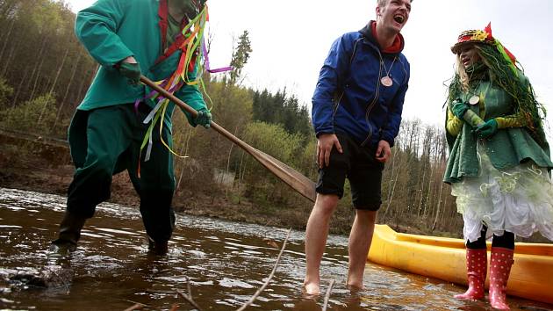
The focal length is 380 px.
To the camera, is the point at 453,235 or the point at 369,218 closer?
the point at 369,218

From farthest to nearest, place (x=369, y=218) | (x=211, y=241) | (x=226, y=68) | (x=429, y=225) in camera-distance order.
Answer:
1. (x=429, y=225)
2. (x=211, y=241)
3. (x=226, y=68)
4. (x=369, y=218)

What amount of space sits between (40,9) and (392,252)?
32887 millimetres

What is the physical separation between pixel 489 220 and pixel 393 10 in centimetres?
155

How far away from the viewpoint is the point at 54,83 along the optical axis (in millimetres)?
28688

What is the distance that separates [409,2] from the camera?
2.62m

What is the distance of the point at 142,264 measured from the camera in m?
2.21

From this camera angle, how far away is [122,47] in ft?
7.41

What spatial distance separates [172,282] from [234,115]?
78.1 feet

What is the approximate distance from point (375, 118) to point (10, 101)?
34.7 metres

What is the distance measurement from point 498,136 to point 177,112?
18.7 meters

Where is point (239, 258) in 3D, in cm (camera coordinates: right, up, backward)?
(-32, -87, -323)

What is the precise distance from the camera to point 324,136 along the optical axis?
2.32 m

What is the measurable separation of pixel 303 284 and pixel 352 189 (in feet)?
2.31

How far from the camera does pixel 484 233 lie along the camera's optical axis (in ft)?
9.04

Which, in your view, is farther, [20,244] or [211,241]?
[211,241]

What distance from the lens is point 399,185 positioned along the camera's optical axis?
3262 cm

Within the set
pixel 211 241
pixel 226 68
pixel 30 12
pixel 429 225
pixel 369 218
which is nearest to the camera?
pixel 369 218

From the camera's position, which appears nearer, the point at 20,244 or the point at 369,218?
the point at 20,244

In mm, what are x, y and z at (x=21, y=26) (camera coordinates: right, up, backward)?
(-19030, 9597, -28453)

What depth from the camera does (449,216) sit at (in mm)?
34844

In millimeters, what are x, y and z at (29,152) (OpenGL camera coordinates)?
(-10633, 132, -16406)

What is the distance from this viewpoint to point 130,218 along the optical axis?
6309 mm
